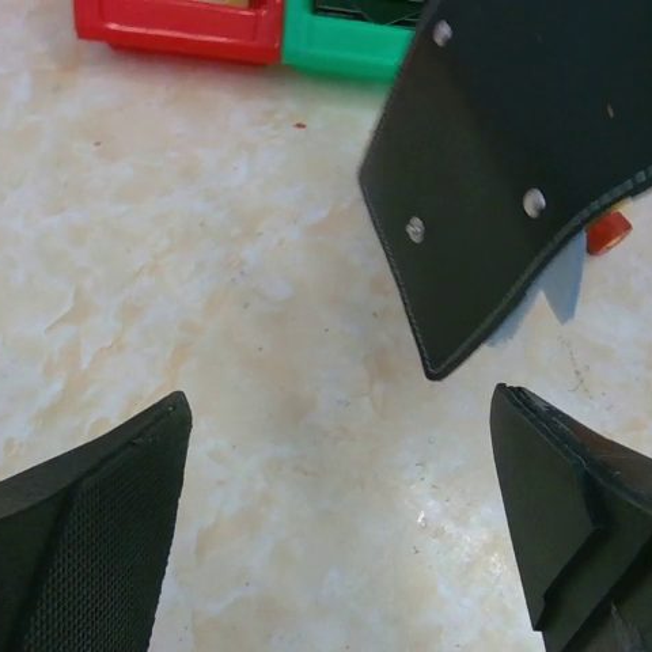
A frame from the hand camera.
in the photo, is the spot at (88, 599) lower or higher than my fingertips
lower

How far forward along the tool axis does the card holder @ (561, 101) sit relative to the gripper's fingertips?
6.5 cm

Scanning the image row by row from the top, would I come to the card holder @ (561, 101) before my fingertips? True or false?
true

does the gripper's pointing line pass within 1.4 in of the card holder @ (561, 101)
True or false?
false

